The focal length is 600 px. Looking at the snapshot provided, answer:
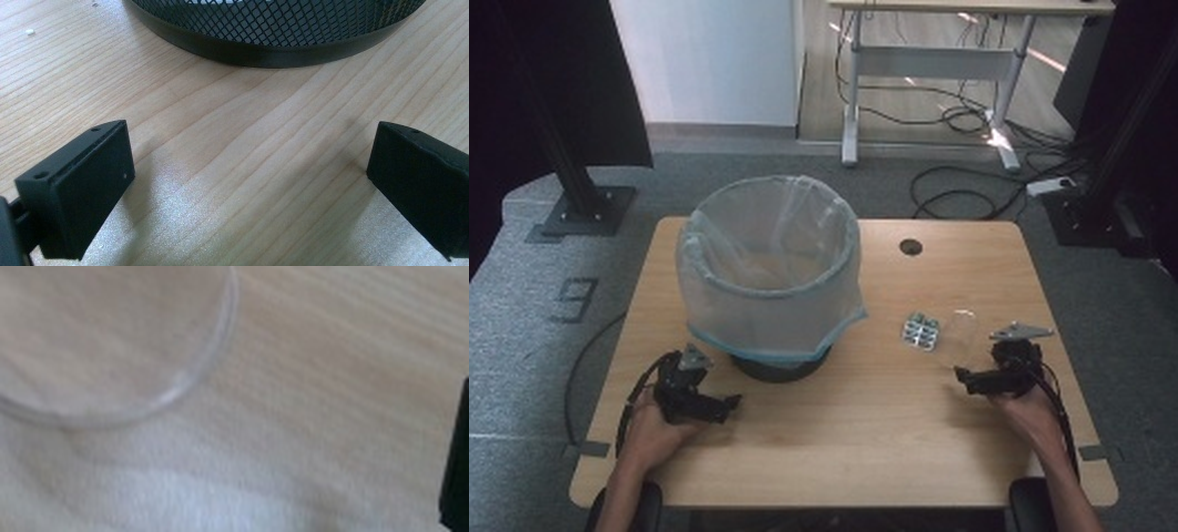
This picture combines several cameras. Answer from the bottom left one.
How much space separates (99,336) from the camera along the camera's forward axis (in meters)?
0.132

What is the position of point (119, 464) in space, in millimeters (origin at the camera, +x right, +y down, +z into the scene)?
(-24, 14, 122)

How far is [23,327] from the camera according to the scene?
12.8 cm

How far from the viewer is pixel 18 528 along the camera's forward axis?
11.2 cm

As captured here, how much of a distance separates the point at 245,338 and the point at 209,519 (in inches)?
1.66

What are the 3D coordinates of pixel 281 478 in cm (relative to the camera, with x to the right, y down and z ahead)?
(0.9, 1.6, 12.8)

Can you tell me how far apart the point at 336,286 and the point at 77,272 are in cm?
6.2

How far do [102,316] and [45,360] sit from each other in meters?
0.017

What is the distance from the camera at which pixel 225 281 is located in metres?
0.144

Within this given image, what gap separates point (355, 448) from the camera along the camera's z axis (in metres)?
0.134

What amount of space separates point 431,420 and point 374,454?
0.016 metres

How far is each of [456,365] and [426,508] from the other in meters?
0.035

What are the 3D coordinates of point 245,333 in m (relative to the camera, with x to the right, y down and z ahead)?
(0.002, -0.015, 0.140)

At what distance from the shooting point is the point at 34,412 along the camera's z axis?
0.122 meters

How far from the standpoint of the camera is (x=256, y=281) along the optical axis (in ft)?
0.480

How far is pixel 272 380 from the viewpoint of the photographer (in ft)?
0.448

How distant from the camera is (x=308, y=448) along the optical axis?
13.2cm
